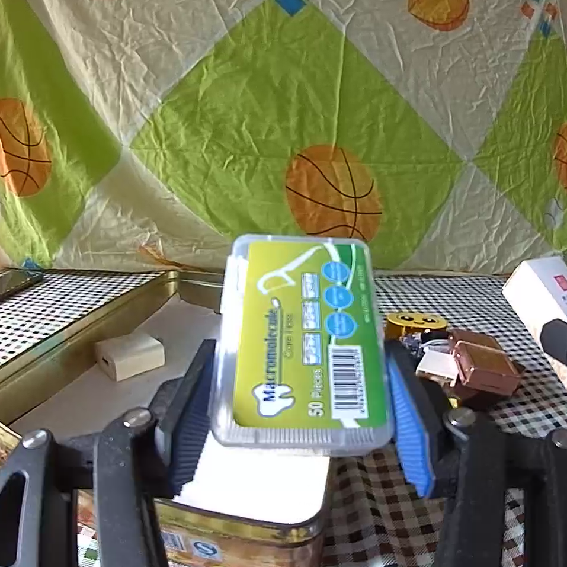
- If the image were mirrored left-to-right, which side would the phone at pixel (6, 282) be on relative to the small cream block at pixel (124, 357), right or left?
- Right
- Counting pixel columns from the left edge, does the phone at pixel (6, 282) sit in a higher-numbered column than the green label at pixel (308, 368)?
- No
- For a person standing where the camera is and facing the same way, which hand, right or left, is farther from the small cream block at pixel (124, 357)?
- Right
- For an observer way out past the phone at pixel (6, 282) and the green label at pixel (308, 368), facing the camera, which would be the background object, the green label at pixel (308, 368) or the phone at pixel (6, 282)?
- The green label
- If the camera's near clipping plane were pushed steadily outward, which of the phone at pixel (6, 282) or the green label at pixel (308, 368) would get clipped first?
- The green label
